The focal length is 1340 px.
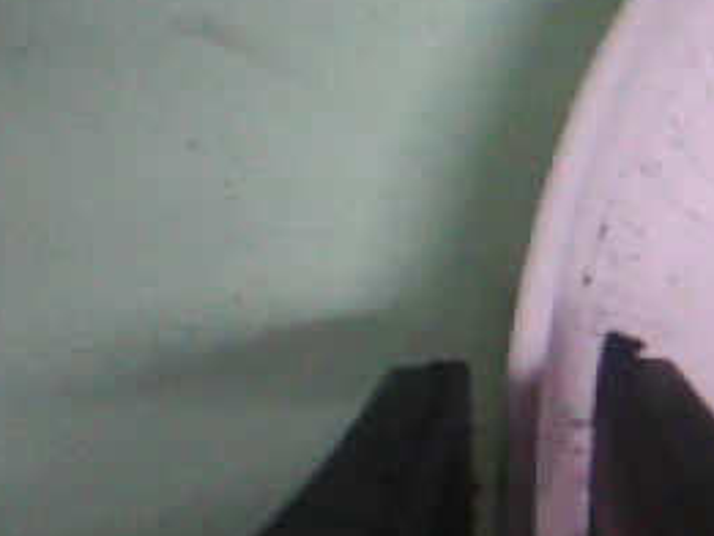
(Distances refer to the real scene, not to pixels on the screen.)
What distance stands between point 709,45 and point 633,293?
3.2 cm

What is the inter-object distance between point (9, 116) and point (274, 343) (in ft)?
0.112

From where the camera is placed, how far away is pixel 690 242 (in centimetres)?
15.2

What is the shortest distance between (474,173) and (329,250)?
1.9cm

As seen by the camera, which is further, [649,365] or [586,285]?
[586,285]

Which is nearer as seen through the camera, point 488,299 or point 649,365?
point 649,365

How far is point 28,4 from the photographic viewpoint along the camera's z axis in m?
0.137

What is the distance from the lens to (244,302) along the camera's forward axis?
14.0cm

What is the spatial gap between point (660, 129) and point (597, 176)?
1.4cm

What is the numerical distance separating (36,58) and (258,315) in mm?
34

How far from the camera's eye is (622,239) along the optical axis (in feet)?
0.485

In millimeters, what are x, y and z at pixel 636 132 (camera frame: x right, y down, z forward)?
(31, -15, 149)

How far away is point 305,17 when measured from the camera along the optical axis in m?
0.146

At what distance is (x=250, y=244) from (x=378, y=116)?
0.020m

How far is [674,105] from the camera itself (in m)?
0.152

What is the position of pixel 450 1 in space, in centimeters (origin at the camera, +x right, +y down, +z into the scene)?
(1.0, -3.1, 15.2)

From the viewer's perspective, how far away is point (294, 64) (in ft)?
0.476

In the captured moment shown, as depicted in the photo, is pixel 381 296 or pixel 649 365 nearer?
pixel 649 365

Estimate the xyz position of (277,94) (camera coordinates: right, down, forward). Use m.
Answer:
(-0.008, -0.019, 0.144)

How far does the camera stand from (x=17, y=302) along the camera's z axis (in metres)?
0.133

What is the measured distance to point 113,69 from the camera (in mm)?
139
